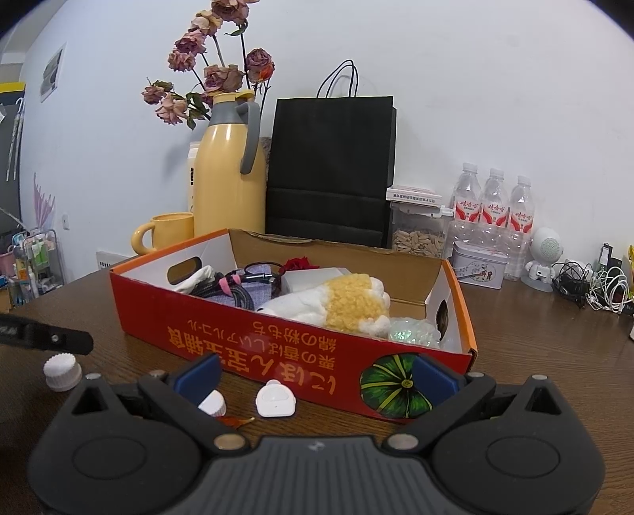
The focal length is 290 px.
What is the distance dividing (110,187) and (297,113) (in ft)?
2.881

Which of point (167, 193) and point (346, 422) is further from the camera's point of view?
point (167, 193)

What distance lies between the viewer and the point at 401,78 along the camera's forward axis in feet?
1.692

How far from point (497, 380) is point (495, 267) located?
30.2cm

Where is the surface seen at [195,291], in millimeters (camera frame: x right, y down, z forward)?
(-126, 6, 285)

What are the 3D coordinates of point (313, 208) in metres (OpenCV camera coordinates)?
(-0.009, -0.154, 0.576)

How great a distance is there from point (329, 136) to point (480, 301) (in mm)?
408

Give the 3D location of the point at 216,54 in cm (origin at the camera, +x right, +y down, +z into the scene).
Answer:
(-29.2, -66.2, 61.3)

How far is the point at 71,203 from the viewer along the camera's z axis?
41.65 inches

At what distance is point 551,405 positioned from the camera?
0.062 metres

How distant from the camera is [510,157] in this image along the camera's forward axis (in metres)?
0.496

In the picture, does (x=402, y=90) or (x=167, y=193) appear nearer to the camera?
(x=402, y=90)

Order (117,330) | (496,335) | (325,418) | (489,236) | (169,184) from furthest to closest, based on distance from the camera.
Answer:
(169,184) > (489,236) > (496,335) > (117,330) > (325,418)

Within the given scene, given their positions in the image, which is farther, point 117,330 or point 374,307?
point 117,330

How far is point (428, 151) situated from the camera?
0.560m

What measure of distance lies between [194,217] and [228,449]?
1.774ft

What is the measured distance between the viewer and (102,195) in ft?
3.104

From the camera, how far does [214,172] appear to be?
457 millimetres

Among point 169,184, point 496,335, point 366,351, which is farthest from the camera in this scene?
point 169,184

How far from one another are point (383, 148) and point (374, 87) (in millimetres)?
205

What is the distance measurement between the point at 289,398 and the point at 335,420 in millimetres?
37

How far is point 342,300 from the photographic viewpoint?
0.215m

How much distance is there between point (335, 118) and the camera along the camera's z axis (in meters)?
0.506
